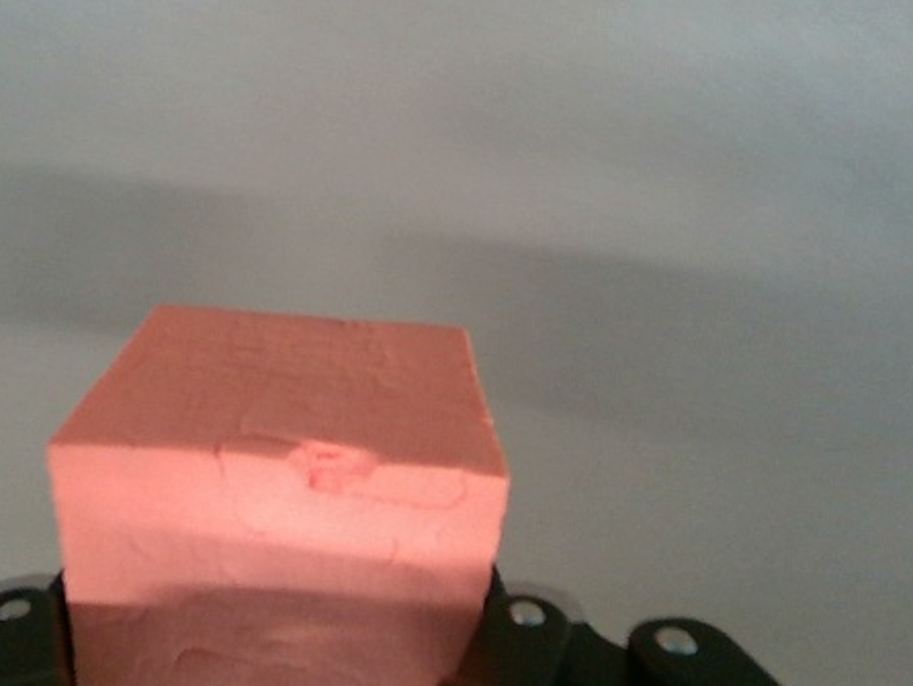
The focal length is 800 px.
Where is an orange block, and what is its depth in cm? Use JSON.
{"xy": [283, 486], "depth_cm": 11.1}
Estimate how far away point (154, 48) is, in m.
0.285
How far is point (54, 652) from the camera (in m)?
0.100
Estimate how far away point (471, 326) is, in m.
0.306
